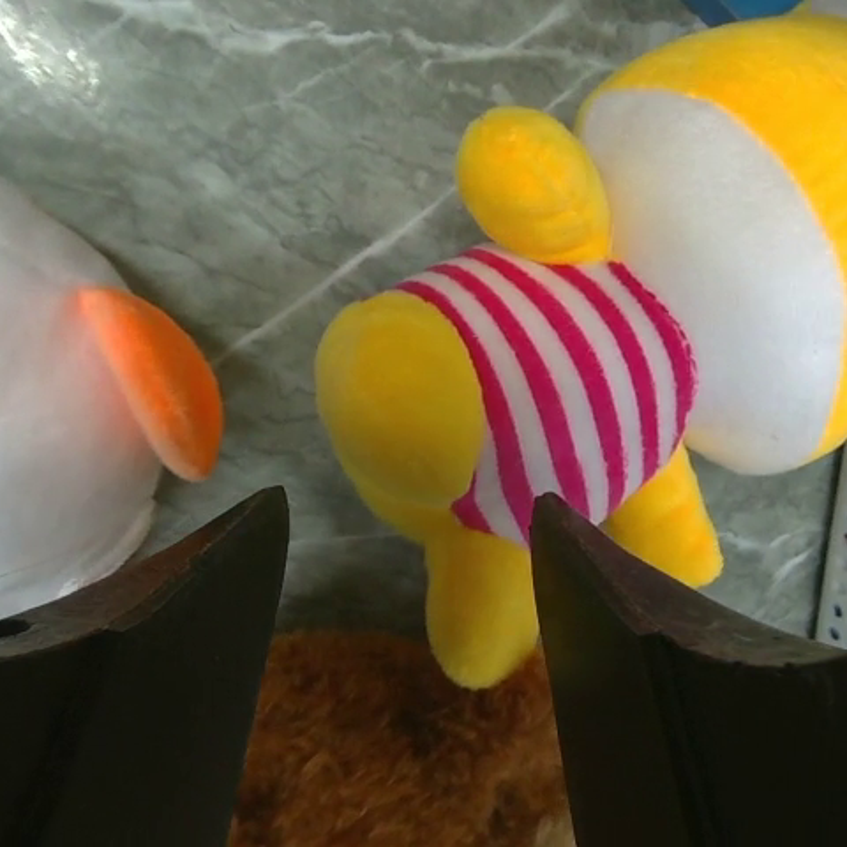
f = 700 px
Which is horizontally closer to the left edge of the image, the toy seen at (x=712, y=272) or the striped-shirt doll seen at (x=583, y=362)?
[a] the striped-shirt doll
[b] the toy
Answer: [a] the striped-shirt doll
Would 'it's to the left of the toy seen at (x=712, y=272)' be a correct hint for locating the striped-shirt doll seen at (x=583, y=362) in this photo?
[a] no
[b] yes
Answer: [b] yes
